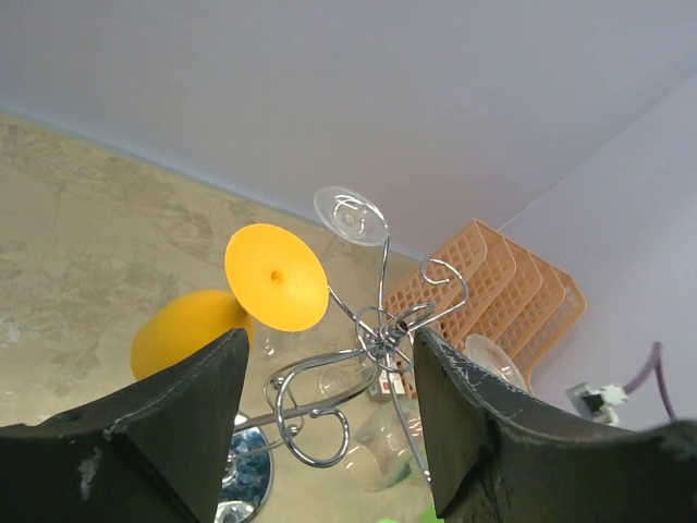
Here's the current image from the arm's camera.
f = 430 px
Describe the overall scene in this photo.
A dark two-fingered gripper reaches toward a metal stand with curled arms, which holds upside-down stemware including a yellow glass and clear ones. An orange-tan slotted rack stands behind it on a mottled beige surface. Plain pale walls fill the background.
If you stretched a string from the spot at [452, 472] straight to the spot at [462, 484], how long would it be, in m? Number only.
0.008
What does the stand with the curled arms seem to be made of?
It seems to be made of shiny, chrome-like metal.
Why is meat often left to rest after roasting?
Resting lets the juices settle back through the meat, so less is lost when it is carved.
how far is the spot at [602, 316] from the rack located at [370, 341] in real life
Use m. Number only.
0.741
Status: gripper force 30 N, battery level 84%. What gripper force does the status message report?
The reported gripper force is 30 N.
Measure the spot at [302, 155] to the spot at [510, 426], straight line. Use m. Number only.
0.792
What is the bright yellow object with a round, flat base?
It appears to be a yellow wine glass hanging upside down.
